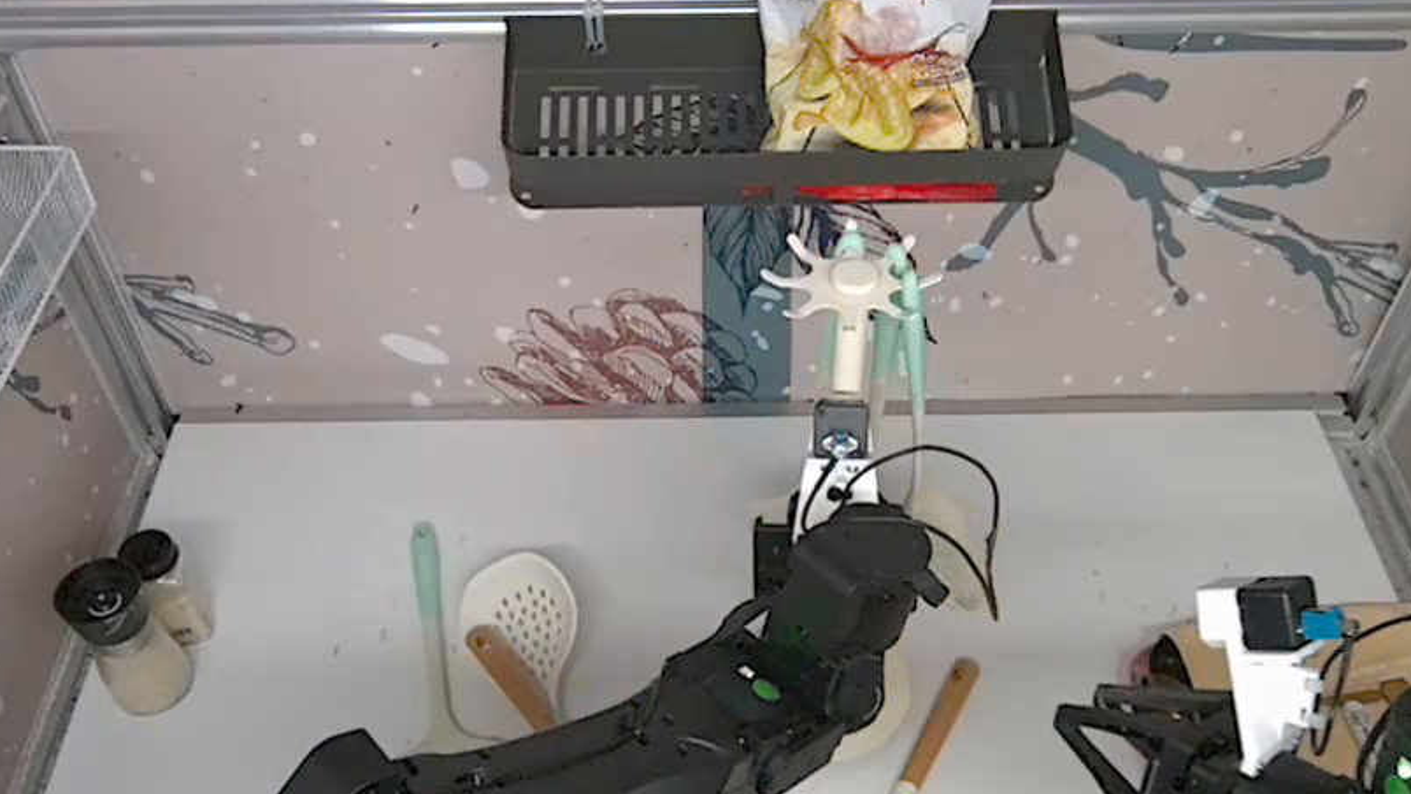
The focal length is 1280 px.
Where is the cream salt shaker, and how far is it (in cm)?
(181, 615), 103.2 cm
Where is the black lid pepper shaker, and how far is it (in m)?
(100, 599), 0.957 m
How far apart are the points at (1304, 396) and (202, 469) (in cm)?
108.3
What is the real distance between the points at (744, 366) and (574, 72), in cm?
38.3
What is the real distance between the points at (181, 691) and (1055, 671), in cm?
71.1
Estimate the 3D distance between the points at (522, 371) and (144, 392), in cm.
36.1
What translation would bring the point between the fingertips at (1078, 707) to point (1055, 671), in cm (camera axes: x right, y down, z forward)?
8.3, 2.2, 34.0
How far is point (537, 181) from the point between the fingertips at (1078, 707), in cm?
53.1
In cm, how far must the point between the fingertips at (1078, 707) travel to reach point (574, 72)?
57.7
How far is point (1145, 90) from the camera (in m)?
1.06
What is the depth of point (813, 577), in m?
0.64
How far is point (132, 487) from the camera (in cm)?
123.7
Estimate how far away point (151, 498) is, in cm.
117.0
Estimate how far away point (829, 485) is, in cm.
72.1
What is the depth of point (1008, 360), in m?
1.25
